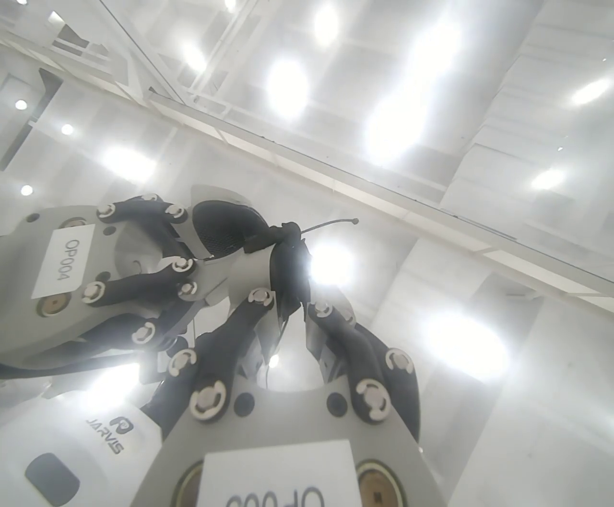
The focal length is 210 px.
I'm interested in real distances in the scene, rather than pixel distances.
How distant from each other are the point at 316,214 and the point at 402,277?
2.46 meters

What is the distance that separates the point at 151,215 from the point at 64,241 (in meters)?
0.04

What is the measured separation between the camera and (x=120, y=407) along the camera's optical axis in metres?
0.37

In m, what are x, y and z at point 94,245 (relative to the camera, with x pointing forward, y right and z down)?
(0.106, -0.100, -0.003)

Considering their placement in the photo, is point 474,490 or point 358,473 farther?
point 474,490

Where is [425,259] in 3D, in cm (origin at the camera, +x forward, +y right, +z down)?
(492.7, 299.5, 16.2)

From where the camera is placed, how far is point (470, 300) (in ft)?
15.49

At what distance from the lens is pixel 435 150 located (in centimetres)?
458.5

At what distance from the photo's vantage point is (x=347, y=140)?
4678mm

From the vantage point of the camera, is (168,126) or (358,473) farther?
(168,126)

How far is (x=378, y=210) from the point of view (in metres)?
4.91

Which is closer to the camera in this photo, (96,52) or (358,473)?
(358,473)

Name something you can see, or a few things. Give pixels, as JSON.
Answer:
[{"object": "thin black plastic zip tie", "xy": [329, 224]}]

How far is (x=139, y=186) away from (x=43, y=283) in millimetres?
5465

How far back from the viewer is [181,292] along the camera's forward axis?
0.11 m

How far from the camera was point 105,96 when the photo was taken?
15.473 ft

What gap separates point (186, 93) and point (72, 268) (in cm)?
615.0

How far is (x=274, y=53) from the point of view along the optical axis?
4.73 meters
